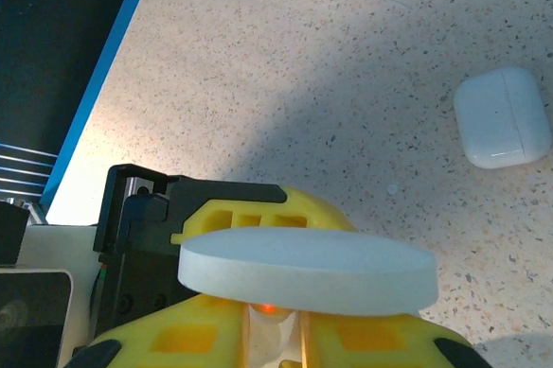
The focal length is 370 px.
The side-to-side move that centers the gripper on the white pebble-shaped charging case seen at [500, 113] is 13.2 cm right.
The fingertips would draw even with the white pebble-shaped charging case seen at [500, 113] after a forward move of 13.7 cm.
